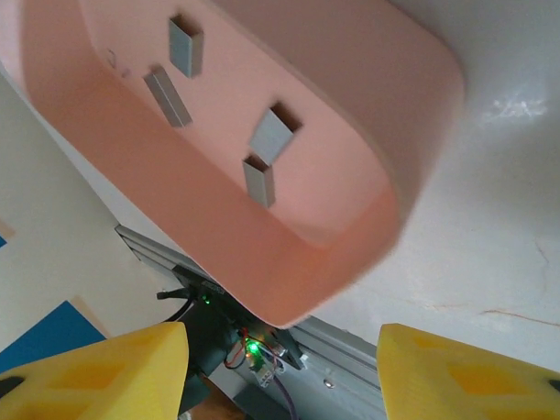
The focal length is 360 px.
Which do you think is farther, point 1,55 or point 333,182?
point 1,55

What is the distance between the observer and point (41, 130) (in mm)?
515

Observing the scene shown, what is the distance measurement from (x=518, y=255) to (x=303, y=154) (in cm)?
7.7

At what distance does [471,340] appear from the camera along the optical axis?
14.4 cm

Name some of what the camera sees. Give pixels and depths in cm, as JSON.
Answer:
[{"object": "staples", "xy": [273, 136], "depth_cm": 13.9}]

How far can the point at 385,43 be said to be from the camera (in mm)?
78

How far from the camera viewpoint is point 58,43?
0.174 metres

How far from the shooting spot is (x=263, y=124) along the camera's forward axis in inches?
5.46

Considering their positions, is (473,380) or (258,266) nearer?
(473,380)

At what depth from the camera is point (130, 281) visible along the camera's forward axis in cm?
62.9

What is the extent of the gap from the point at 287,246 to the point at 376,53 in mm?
116

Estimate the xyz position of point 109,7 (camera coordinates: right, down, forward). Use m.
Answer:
(-0.075, -0.089, 0.156)

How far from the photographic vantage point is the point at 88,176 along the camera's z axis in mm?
475

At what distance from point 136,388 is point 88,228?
580 millimetres

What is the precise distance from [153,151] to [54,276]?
0.474 m

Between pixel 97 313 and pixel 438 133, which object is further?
pixel 97 313

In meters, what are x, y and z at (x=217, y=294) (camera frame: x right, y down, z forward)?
(-0.064, 0.087, 0.368)

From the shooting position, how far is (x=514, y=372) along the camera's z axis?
0.215 feet
